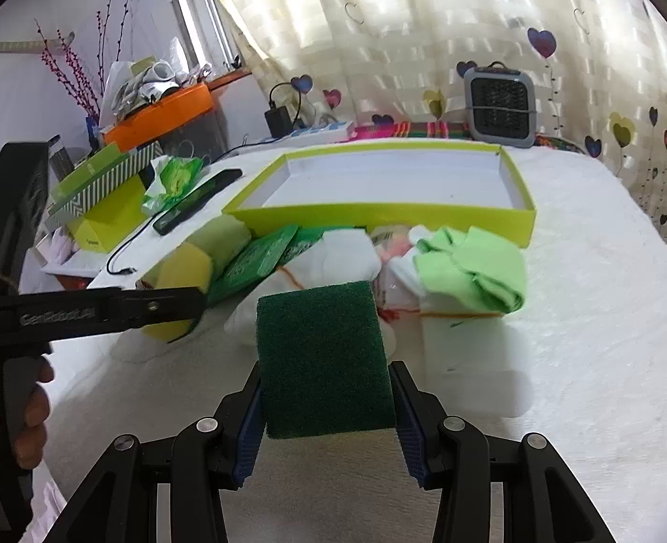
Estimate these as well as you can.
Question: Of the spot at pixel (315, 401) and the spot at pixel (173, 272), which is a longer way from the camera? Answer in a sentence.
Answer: Of the spot at pixel (315, 401) and the spot at pixel (173, 272), the one farther from the camera is the spot at pixel (173, 272).

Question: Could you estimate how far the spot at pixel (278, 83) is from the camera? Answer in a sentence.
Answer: The spot at pixel (278, 83) lies at roughly 53.7 centimeters from the camera.

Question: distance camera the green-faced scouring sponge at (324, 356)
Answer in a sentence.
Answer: The distance between the camera and the green-faced scouring sponge at (324, 356) comes out to 9.5 centimeters.

